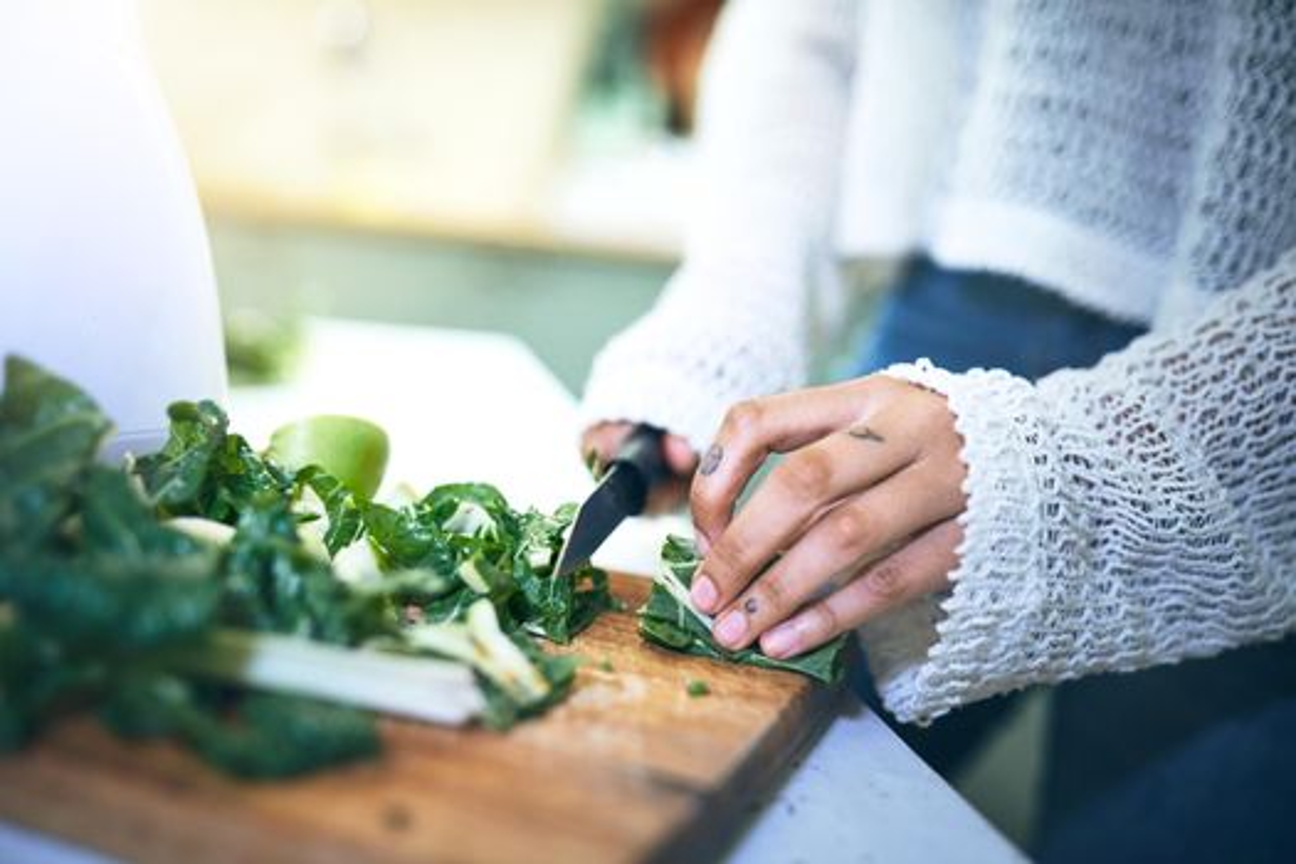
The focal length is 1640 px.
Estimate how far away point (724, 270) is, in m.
1.093
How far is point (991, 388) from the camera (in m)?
0.818
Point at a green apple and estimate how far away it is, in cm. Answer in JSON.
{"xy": [334, 450], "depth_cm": 95.5}
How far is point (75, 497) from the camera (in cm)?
73.3
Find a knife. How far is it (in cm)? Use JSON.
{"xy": [615, 497], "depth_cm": 90.7}
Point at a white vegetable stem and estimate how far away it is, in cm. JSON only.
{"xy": [341, 675], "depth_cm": 70.8}
